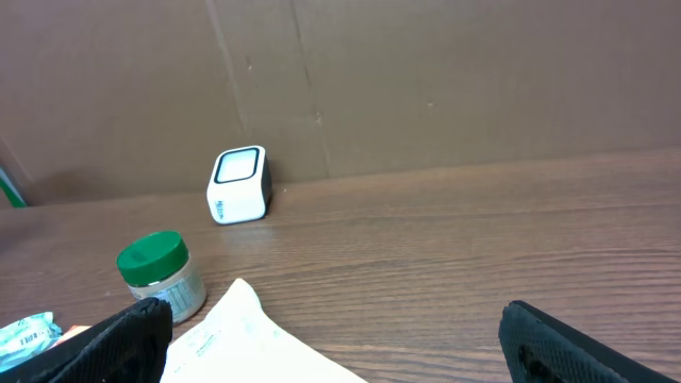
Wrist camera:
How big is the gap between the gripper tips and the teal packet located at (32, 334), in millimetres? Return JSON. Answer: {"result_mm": 433}
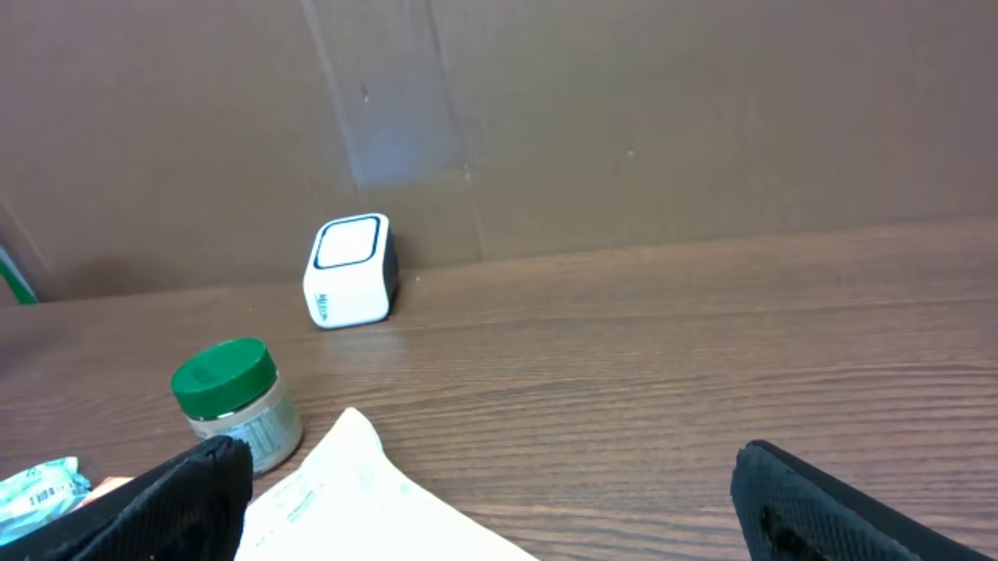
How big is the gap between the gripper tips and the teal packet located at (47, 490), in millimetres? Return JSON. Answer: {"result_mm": 434}
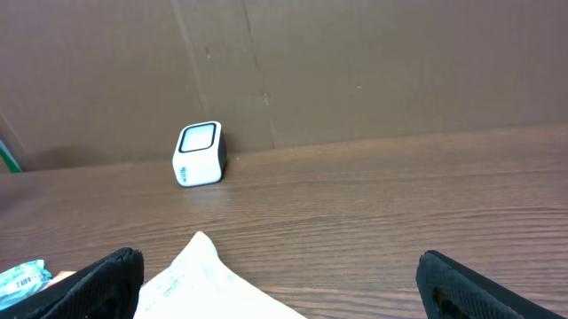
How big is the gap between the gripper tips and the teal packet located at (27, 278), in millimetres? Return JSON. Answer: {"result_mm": 433}
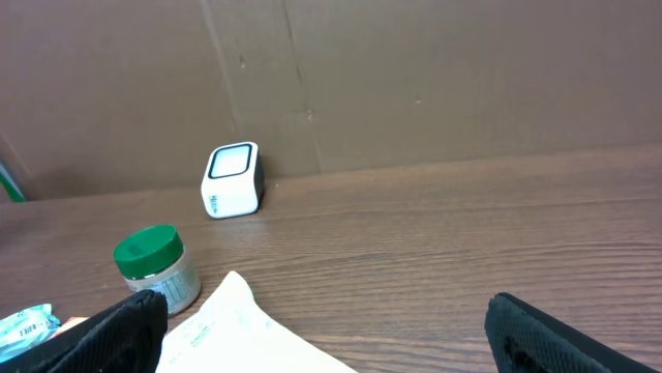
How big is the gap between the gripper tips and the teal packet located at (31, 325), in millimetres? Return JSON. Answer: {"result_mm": 433}
